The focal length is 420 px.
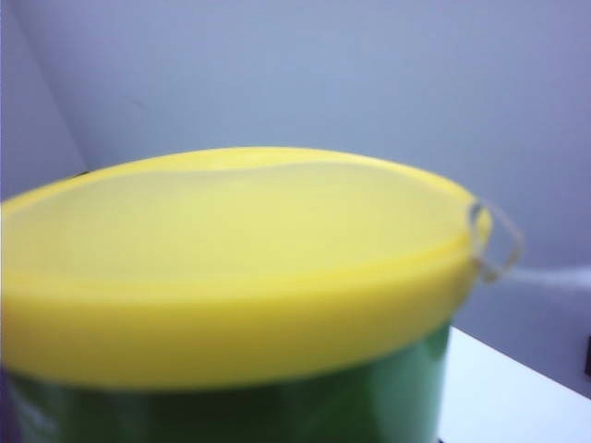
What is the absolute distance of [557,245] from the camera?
0.58 metres

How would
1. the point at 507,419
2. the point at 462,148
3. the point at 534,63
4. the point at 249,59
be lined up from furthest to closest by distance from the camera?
the point at 249,59 > the point at 462,148 > the point at 534,63 > the point at 507,419

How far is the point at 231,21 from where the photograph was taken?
793 mm

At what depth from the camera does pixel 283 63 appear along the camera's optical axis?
2.501 ft

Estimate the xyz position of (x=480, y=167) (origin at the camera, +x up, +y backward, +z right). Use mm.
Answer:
(76, -607, 259)

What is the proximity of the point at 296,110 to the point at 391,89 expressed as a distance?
0.21 metres

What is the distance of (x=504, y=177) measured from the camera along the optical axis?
58.9cm

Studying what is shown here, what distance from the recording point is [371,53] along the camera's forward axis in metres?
0.64

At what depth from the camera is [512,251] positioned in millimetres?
632

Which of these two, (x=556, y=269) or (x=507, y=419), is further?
(x=556, y=269)

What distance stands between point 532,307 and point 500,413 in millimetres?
477

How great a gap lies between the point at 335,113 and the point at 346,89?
51 mm

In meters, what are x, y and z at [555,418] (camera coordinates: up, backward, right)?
(-0.112, -0.238, 0.144)

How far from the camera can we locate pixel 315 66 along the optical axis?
723mm

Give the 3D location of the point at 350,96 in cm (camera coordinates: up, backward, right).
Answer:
(20.8, -70.6, 8.3)

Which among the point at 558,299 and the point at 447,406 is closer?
the point at 447,406

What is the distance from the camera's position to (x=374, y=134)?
71.2cm

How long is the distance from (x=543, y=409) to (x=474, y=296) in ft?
1.69

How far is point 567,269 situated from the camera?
1.920 ft

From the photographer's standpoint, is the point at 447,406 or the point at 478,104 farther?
the point at 478,104

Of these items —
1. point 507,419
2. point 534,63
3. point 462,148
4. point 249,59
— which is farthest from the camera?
point 249,59

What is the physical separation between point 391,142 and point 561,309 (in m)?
0.36

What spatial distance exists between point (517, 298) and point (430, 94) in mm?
350
